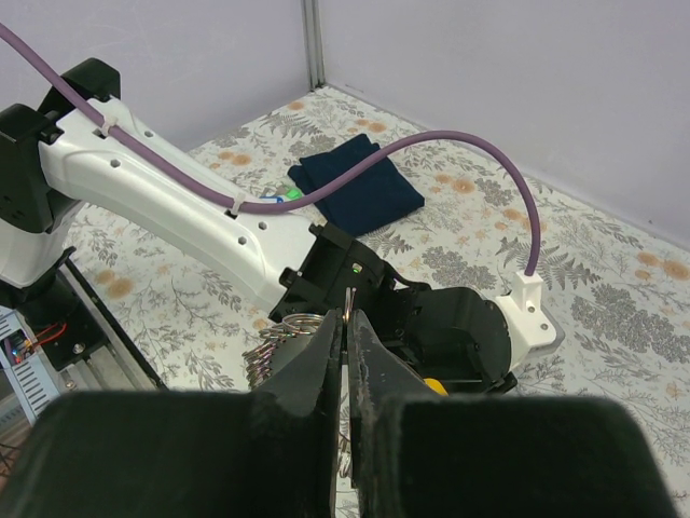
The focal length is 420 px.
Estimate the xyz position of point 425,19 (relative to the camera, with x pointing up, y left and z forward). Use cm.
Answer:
(46.8, -14.7, 80.4)

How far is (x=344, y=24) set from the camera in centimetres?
95.5

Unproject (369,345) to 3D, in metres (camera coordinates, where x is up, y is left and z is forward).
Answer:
(-0.021, -0.005, 0.106)

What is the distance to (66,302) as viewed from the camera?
58.3 centimetres

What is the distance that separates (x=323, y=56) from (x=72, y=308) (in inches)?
32.23

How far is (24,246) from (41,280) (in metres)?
0.168

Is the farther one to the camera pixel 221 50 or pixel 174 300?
pixel 221 50

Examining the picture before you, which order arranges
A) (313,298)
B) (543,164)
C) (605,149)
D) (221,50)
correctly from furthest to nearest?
(221,50)
(543,164)
(605,149)
(313,298)

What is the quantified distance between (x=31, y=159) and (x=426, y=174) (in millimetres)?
663

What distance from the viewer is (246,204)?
0.938 ft

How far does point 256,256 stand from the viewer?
0.281m

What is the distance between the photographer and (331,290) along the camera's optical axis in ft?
0.958

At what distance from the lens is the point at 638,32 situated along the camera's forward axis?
0.584m

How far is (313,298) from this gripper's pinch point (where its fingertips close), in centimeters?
13.4

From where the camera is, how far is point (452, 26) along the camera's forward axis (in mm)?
773

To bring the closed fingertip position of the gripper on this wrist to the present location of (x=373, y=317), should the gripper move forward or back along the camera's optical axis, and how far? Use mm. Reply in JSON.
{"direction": "forward", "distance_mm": 168}

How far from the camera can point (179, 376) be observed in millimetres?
541

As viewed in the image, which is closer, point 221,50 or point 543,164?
point 543,164

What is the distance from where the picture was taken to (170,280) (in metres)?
0.650

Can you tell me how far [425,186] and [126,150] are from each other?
1.961 feet

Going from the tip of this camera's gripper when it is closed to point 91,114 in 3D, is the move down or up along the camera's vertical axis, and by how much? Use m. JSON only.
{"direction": "up", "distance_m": 0.113}

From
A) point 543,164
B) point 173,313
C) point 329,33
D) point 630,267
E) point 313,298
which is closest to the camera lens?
point 313,298

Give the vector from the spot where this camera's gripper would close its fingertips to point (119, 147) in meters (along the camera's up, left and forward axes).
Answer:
(0.094, 0.147, 0.120)

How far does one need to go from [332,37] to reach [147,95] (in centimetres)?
45.0

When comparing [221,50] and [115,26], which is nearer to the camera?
[115,26]

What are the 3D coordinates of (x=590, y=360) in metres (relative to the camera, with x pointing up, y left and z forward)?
(-0.126, -0.314, 0.544)

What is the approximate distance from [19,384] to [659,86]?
0.963m
